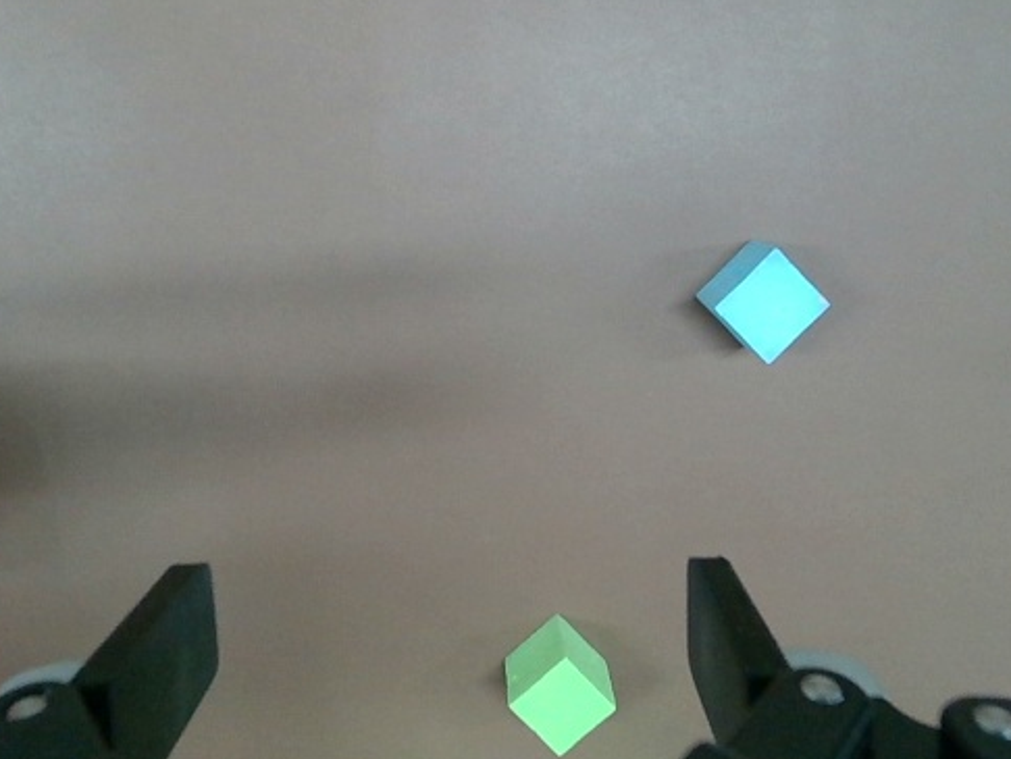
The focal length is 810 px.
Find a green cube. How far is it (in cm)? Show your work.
Position in the image: (558, 685)
Edges: (521, 646), (595, 725)
Size in pixels = √((595 − 521)² + (725 − 646)²) = 108 px
Actual size ≈ 8.1 cm
Depth = focal length × actual size ÷ size in pixels = 810 × 8.1 ÷ 108 = 60.8 cm
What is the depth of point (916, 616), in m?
0.66
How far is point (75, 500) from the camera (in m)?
0.64
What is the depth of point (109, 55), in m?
0.59
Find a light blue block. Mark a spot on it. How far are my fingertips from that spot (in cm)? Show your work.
Where the fingertips would meet: at (452, 570), depth ≈ 16.4 cm
Light blue block: at (766, 304), depth ≈ 56.3 cm
Ahead = object depth − fingertip depth = 56.3 − 16.4 = 39.9 cm
Right of the fingertips ≈ 19.3 cm
Down from the fingertips ≈ -4.1 cm
Total distance = √(ahead² + right² + down²) = √(39.9² + 19.3² + (-4.1)²) = 44.5 cm
